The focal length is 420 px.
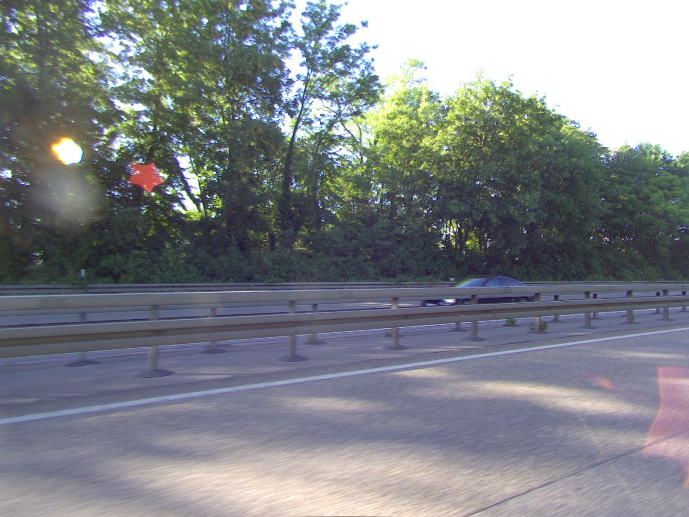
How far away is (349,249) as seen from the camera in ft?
91.4

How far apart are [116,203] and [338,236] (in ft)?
40.1

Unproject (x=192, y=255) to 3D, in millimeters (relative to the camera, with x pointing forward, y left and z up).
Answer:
(23427, 8352, 166)

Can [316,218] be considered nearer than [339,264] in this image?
No

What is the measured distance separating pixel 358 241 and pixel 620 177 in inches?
1184

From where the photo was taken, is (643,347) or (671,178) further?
(671,178)

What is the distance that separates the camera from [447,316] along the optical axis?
779cm

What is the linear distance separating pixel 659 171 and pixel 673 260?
33.6 feet

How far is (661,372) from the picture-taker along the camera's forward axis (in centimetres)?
572

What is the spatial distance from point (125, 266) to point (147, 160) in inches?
328

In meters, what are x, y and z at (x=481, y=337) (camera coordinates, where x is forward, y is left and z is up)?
(8.37, -2.71, -1.51)

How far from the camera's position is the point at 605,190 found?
129 ft

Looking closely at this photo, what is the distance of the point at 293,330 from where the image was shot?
627 cm

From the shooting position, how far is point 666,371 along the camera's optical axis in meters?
5.81

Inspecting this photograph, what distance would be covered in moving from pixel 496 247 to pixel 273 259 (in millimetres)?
18024

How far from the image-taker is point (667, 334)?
8.79 metres

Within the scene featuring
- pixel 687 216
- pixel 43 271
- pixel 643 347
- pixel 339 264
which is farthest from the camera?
pixel 687 216

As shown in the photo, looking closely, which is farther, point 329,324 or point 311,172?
point 311,172

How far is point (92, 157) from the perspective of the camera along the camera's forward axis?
17.4 metres

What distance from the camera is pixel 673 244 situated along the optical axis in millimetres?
45008

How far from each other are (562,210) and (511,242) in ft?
23.6

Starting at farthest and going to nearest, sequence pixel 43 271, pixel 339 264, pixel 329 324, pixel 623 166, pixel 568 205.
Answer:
pixel 623 166 > pixel 568 205 > pixel 339 264 > pixel 43 271 > pixel 329 324

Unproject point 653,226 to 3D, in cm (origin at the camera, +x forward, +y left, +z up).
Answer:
(3812, -2807, 275)
